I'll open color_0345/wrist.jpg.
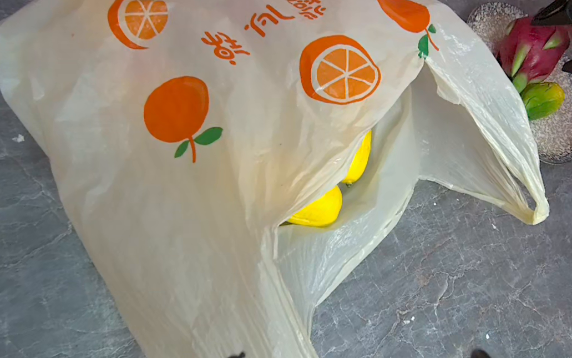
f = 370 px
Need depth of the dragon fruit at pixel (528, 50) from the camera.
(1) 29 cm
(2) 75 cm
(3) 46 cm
3
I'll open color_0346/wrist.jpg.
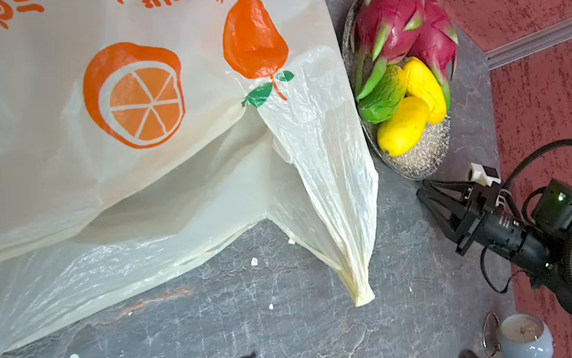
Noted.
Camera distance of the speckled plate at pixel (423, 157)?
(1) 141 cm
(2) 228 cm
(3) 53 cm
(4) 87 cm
3
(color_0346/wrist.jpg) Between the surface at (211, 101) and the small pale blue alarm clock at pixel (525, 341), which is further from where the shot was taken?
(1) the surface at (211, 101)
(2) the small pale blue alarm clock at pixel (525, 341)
2
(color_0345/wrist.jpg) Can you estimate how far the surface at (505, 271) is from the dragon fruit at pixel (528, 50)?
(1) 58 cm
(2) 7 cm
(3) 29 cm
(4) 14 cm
3
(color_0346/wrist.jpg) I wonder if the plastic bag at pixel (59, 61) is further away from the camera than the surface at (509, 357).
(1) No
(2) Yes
1
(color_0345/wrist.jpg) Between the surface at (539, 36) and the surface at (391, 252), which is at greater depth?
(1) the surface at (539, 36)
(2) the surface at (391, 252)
1
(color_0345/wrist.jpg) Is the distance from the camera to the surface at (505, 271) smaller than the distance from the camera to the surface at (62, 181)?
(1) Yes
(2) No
2
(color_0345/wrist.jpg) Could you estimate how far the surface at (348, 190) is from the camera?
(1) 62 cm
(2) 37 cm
2
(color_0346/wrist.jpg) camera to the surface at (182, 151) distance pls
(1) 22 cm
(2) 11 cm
1
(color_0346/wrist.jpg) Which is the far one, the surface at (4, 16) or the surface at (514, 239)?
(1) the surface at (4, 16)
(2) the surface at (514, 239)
2
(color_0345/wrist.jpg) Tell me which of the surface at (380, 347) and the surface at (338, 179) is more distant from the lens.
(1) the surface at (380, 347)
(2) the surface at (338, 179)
1
